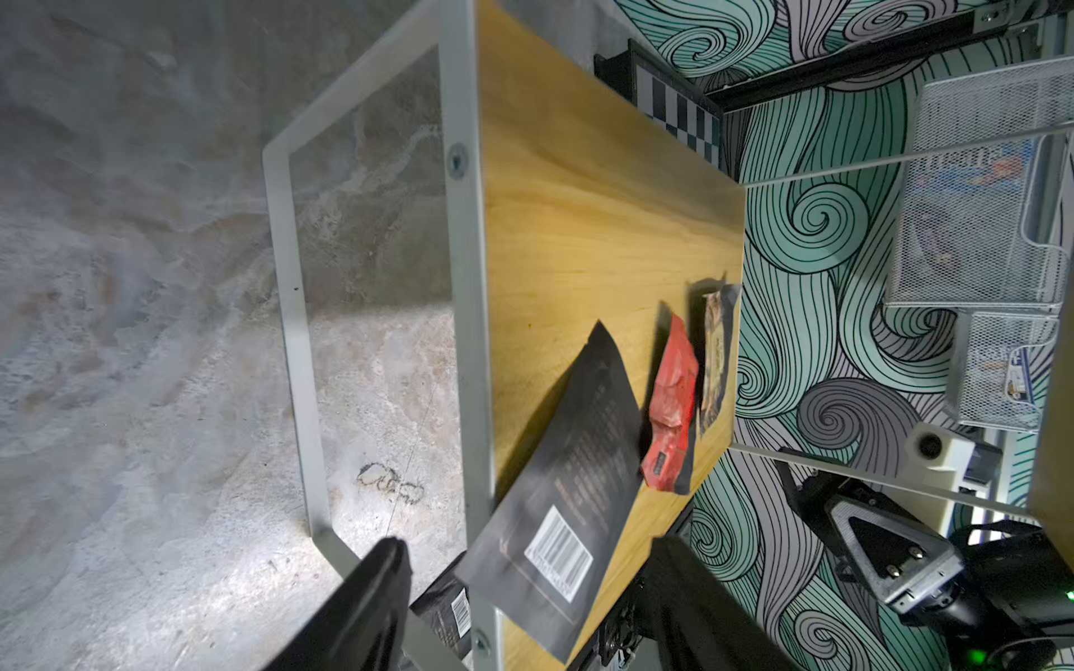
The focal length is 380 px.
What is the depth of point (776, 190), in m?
0.68
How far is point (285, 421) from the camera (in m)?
0.21
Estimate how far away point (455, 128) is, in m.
0.09
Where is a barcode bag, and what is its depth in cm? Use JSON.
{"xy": [535, 565], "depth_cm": 11.4}
